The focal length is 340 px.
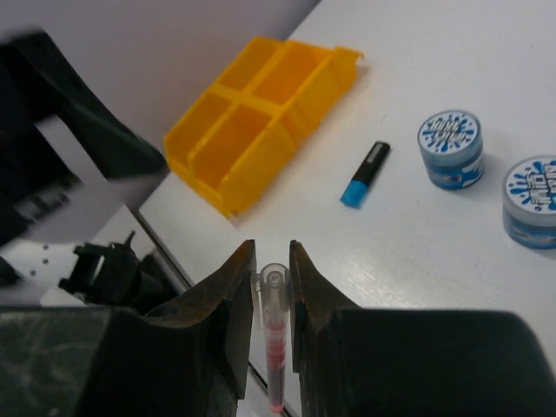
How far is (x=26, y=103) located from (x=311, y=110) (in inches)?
16.27

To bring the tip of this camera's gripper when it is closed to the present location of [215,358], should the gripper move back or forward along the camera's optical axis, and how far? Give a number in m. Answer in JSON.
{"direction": "back", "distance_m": 0.088}

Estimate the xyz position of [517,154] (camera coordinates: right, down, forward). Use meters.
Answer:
(0.267, -0.060, 0.389)

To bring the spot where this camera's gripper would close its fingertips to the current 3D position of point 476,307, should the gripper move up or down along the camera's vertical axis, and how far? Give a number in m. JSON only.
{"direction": "down", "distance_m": 0.081}

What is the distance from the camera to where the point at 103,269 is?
1.460ft

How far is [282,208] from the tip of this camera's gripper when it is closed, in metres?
0.377

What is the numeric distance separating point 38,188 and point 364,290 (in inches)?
12.94

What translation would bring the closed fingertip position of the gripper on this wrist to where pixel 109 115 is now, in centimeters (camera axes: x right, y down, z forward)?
(-9.8, -7.3, 5.1)

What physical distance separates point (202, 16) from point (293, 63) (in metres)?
0.239

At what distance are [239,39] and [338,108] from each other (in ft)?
1.119

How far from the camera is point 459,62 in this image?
0.501 meters

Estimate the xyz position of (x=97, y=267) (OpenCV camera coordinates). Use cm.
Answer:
(-25.0, 8.1, 44.9)

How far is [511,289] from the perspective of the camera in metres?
0.327

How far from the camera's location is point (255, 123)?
0.602 m

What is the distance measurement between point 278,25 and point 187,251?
1.897 feet

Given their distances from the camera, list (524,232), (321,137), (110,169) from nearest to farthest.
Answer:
1. (110,169)
2. (524,232)
3. (321,137)

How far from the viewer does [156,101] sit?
0.707 meters

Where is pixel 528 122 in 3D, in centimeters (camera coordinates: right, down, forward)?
(29.0, -9.9, 40.2)

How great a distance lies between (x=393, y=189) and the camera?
0.446 meters

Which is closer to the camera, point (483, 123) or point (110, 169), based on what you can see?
point (110, 169)

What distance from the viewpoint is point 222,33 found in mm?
736

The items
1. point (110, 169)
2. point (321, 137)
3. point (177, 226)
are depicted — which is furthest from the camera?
point (177, 226)

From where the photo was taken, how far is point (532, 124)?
398 millimetres

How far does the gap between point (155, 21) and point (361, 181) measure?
0.511 metres

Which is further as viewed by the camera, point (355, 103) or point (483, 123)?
point (355, 103)

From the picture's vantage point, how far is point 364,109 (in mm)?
546

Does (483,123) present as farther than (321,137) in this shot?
No
